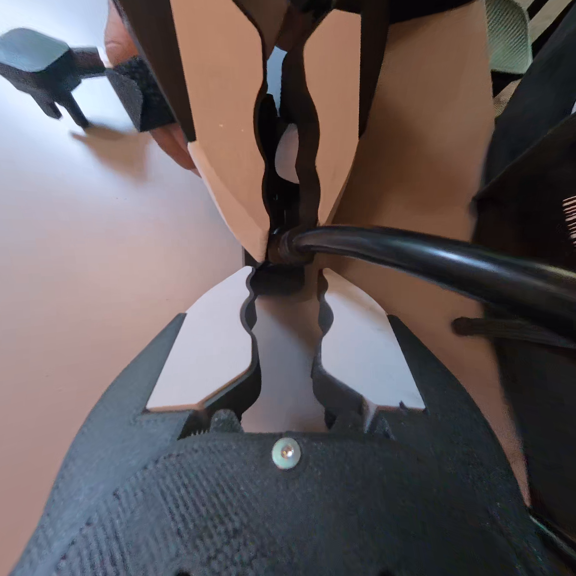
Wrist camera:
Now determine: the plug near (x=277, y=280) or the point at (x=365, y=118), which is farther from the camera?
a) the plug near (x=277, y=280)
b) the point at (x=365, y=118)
a)
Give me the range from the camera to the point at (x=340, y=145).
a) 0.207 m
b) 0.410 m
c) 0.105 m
c)
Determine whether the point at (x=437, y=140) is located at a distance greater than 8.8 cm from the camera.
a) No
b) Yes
b)
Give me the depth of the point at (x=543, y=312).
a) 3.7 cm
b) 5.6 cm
a)
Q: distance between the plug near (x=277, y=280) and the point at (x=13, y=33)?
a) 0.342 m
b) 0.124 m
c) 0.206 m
c)
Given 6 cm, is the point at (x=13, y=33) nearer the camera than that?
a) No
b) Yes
a)
